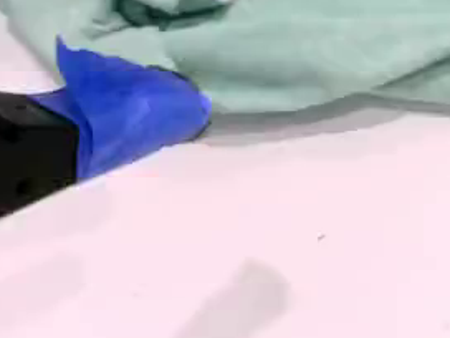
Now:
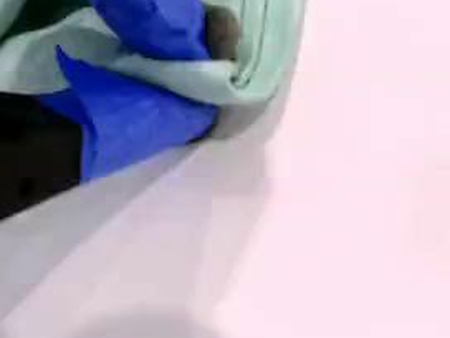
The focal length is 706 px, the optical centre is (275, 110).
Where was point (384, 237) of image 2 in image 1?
out of view
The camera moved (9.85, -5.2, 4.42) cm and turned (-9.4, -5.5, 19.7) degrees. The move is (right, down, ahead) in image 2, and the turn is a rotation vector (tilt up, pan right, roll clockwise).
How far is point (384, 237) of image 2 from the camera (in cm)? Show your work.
Match in image 1: out of view, so can't triangulate
Depth by eye ≈ 12.5 cm
